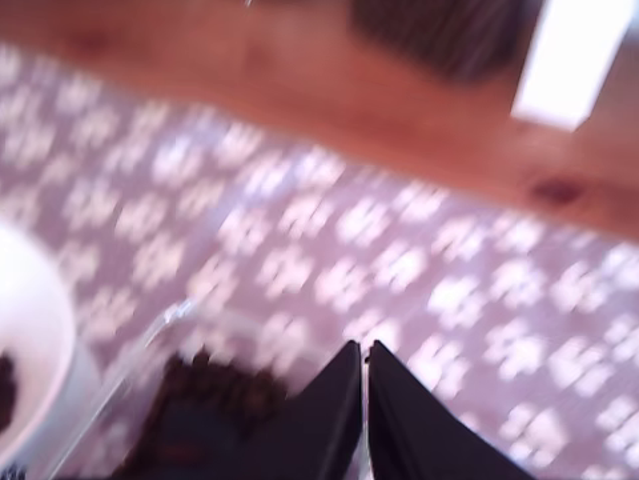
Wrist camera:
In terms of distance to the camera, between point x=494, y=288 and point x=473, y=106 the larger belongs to point x=473, y=106.
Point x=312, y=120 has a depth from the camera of 0.467 m.
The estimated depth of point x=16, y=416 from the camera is 0.280 m.
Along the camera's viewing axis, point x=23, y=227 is 0.399 m out.
